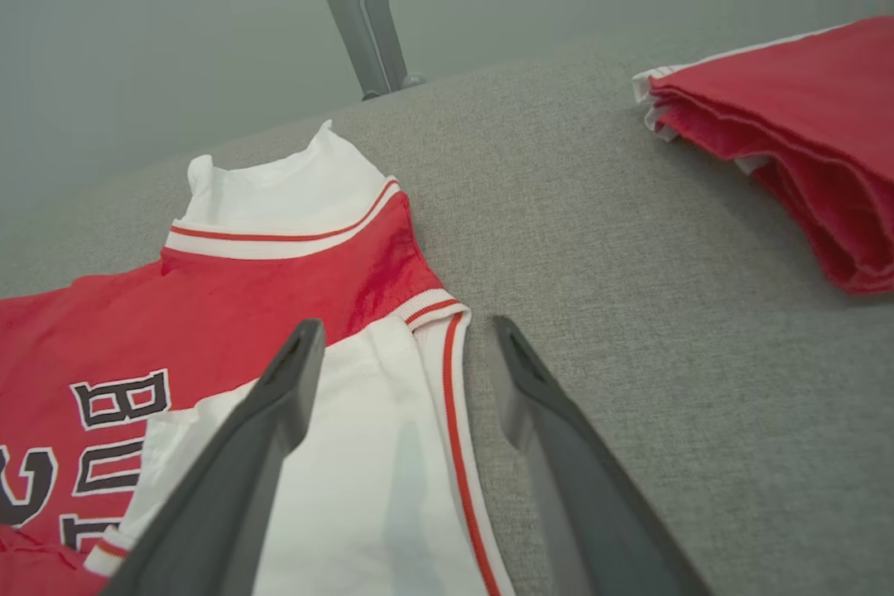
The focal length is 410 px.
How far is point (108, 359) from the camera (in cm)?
22.1
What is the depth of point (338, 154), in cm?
27.2
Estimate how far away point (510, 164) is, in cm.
23.3
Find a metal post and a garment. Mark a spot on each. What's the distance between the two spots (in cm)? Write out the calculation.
Metal post: pixel (368, 42), depth ~ 57.1 cm
Garment: pixel (257, 281), depth ~ 22.1 cm
Difference across the image ~ 35.4 cm
Depth difference = 57.1 - 22.1 = 35.0 cm
Straight-line distance = sqrt(difference across the image**2 + depth difference**2) = sqrt(35.4**2 + 35.0**2) = 49.8 cm
